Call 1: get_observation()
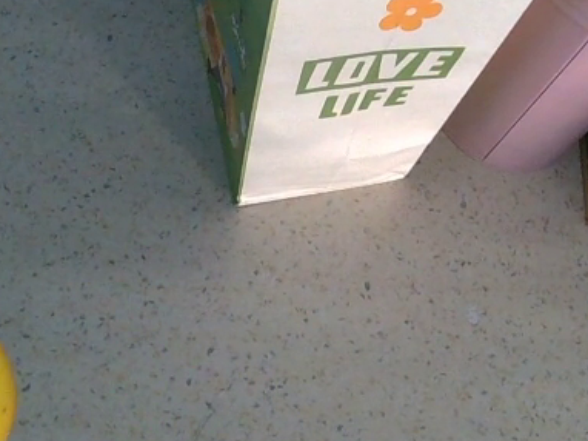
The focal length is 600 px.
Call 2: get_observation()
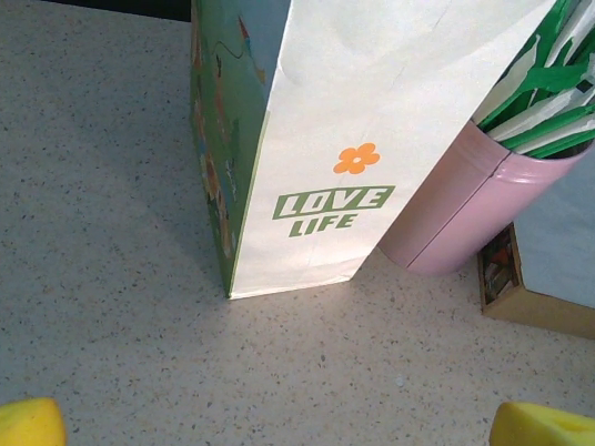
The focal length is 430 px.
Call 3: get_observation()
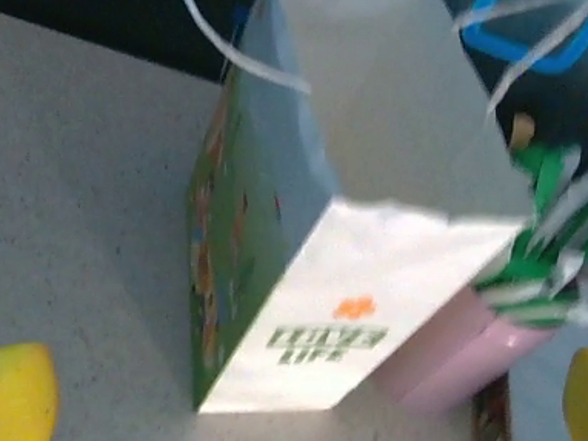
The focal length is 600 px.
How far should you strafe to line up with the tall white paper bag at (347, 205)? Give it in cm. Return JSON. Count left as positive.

{"left_cm": -1.6}

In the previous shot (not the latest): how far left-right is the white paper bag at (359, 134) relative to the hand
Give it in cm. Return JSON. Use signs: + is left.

{"left_cm": -3.9}

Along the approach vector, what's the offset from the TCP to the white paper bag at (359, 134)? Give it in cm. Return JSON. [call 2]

{"estimate_cm": 14.9}

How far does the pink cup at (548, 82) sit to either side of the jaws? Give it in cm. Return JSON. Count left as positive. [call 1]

{"left_cm": -12.6}

